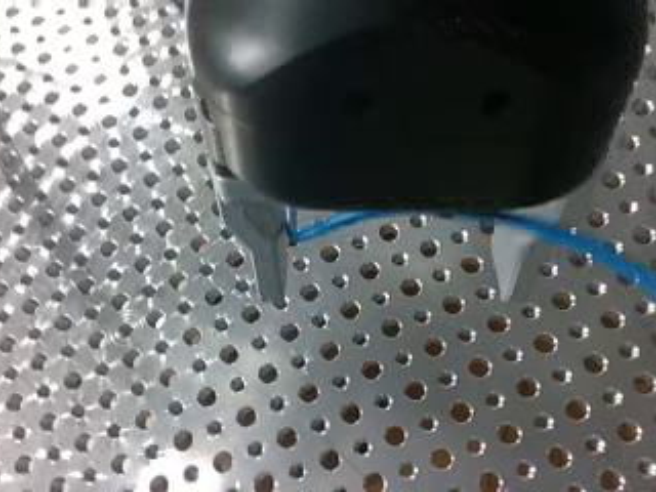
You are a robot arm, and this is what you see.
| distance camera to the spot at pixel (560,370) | 9.8 in |
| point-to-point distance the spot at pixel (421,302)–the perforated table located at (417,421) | 2.0 in |
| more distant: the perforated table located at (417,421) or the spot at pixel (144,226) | The spot at pixel (144,226) |
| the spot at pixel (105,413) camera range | 10.8 in |
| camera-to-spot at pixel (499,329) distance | 10.4 in |
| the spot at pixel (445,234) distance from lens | 10.9 in |
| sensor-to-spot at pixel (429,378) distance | 10.0 in |
